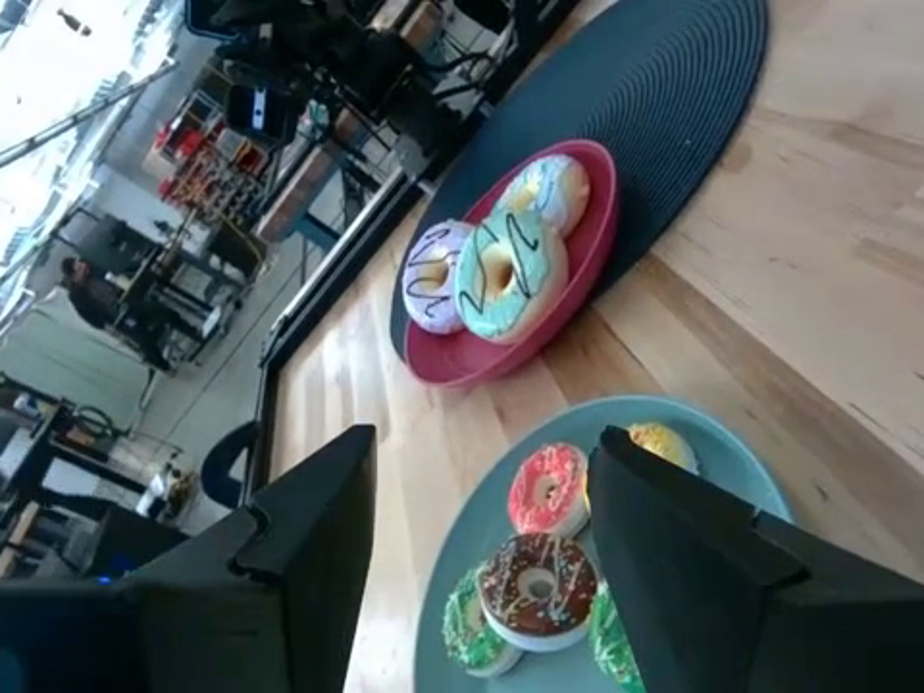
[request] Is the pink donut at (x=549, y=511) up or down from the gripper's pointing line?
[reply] Go down.
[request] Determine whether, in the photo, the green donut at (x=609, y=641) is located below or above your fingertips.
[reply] In the photo, the green donut at (x=609, y=641) is below the fingertips.
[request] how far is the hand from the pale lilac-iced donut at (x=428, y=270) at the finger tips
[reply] About 14.8 inches straight-line.
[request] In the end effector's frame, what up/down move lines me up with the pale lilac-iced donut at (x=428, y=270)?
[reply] It's 1.9 inches down in the gripper's frame.
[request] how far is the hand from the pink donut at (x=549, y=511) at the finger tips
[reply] About 7.3 inches straight-line.
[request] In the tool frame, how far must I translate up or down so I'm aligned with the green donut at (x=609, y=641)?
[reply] Go 4.6 inches down.
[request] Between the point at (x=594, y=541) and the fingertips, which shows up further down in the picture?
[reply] The point at (x=594, y=541) is further down in the picture.
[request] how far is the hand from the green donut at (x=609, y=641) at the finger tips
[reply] About 5.9 inches straight-line.
